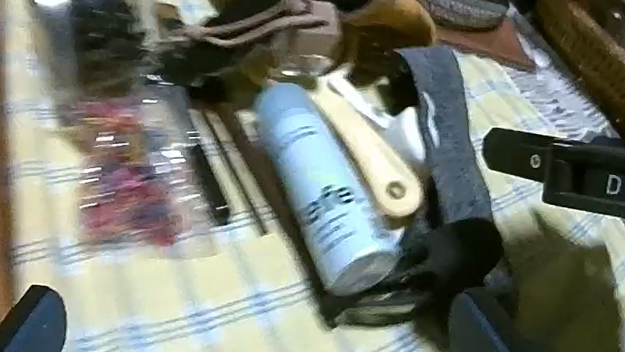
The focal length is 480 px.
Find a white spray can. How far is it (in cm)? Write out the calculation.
Location: (325, 183)
Endpoints: (289, 205), (354, 166)
Apparent size = √((354 - 289)² + (205 - 166)²) = 76 px
Actual size ≈ 3.6 cm
Depth = focal length · actual size / apparent size = 480 · 3.6 / 76 = 22.7 cm
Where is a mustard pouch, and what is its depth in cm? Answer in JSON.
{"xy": [379, 4], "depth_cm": 25.5}
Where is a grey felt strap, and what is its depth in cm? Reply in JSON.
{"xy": [453, 136], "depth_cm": 26.7}
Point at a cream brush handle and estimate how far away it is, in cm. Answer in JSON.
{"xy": [368, 140], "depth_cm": 26.1}
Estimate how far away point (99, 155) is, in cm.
21.9
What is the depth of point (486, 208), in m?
0.26
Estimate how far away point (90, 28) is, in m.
0.22
